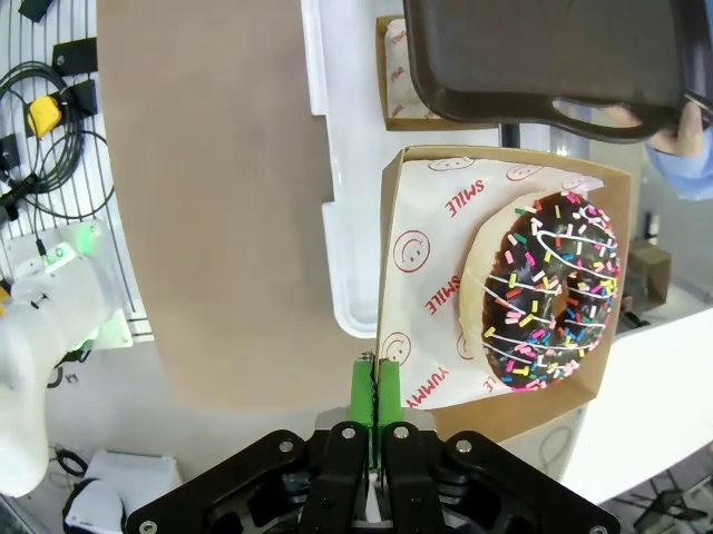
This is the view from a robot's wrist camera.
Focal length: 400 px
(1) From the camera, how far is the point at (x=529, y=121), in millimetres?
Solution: 216
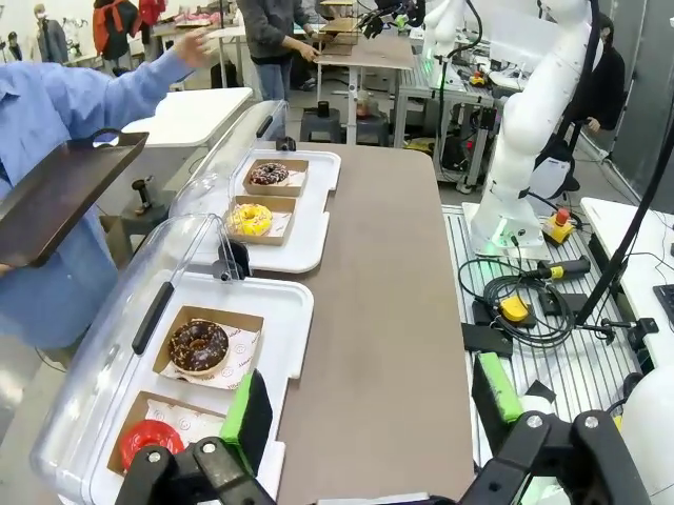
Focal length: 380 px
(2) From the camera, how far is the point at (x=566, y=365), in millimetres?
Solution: 706
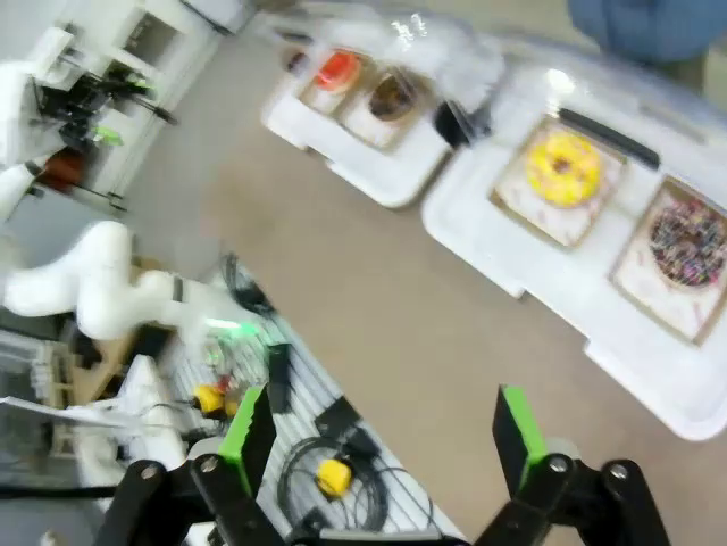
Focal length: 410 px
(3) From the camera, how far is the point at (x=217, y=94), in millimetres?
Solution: 2942
